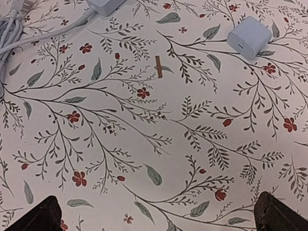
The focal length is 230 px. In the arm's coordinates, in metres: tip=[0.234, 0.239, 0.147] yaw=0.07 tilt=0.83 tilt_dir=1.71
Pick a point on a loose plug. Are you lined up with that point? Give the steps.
Loose plug: at (21, 1)
Spot straight below the gripper: (168, 195)
Offset right in the image: about -0.230 m
Offset up in the image: about 0.285 m
Image right, in the arm's axes = (cos(yaw), sin(yaw)) = (cos(0.07), sin(0.07)) = (0.998, 0.070)
Image up, in the arm's axes = (-sin(yaw), cos(yaw)) = (-0.070, 0.998)
Move = offset right * image right + offset up * image up = -0.230 * (0.998, 0.070) + 0.285 * (-0.070, 0.998) = (-0.249, 0.268) m
New position = tip + move = (0.234, 0.239) + (-0.249, 0.268) = (-0.015, 0.507) m
Distance to move = sqrt((-0.249)^2 + 0.268^2) = 0.366 m
Lined up (within 0.02 m)? 0.366 >= 0.02, so no
